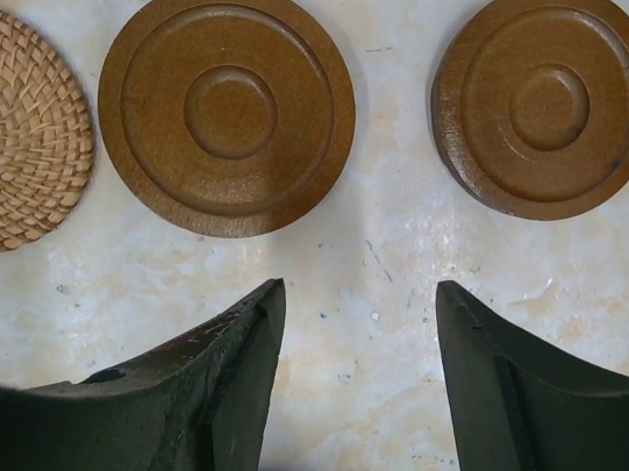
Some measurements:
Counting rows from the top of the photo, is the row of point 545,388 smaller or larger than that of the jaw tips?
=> larger
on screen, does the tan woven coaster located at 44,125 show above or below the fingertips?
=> above
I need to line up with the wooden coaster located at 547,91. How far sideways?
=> right: 88 mm
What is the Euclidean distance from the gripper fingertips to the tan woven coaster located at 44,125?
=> 159 mm
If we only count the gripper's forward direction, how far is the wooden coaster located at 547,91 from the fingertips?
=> 109 mm
